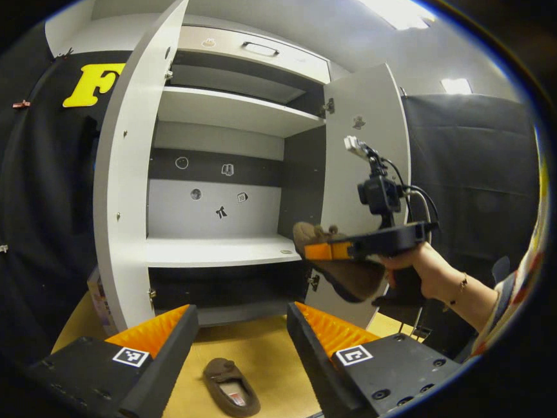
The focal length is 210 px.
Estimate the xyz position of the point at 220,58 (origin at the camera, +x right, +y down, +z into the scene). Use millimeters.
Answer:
(-141, -510, 438)

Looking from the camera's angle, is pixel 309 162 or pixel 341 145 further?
pixel 309 162

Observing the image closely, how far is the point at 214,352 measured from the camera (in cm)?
45.0

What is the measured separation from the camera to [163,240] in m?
0.56

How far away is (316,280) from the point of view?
0.59 meters

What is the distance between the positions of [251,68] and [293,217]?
1.987 ft

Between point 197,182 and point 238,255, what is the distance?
13.45 inches

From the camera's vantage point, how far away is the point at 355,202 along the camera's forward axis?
1.616 ft

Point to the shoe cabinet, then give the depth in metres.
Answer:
(216, 169), 0.710 metres

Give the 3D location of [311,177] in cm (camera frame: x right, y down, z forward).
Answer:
(11.1, -11.7, 66.3)

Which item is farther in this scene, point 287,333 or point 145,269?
point 287,333

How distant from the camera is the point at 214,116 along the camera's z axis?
57.1 cm

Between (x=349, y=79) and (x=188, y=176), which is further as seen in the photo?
(x=188, y=176)

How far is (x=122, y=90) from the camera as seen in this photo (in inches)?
4.97

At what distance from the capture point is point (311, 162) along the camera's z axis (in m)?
0.66

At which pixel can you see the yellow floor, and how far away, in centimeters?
(261,349), 50.1 centimeters

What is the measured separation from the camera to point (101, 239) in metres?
0.14

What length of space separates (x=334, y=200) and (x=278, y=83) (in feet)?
1.66

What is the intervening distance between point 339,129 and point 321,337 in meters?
0.58
